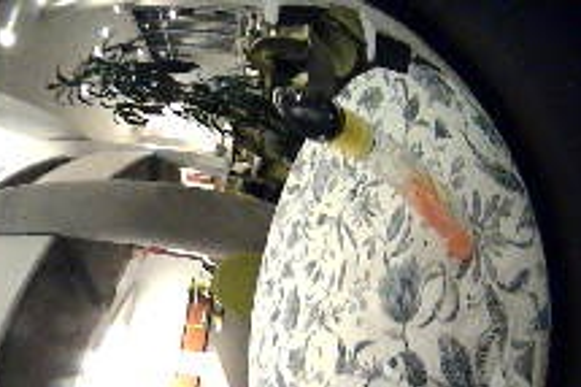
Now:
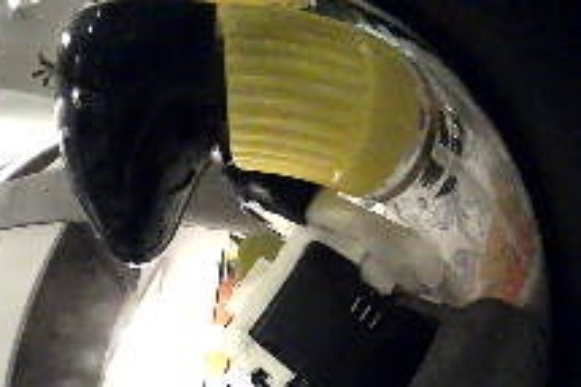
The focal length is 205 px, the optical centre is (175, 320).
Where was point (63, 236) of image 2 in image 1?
[49, 249]
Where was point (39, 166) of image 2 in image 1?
[26, 179]
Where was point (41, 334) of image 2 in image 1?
[19, 343]
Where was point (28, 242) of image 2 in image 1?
[13, 250]
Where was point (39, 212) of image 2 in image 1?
[29, 224]
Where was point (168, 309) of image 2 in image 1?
[139, 332]
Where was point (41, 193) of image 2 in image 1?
[34, 204]
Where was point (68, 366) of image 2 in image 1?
[42, 380]
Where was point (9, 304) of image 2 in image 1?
out of view
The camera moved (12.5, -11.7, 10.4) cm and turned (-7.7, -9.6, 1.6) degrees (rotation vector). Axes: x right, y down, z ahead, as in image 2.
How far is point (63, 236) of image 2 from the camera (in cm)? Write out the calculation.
Match in image 1: (49, 249)
Lens distortion: too large to triangulate
Estimated depth ≈ 177.9 cm
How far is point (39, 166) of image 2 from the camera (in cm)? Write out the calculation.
Match in image 1: (26, 179)
Lens distortion: too large to triangulate
Estimated depth ≈ 302.4 cm
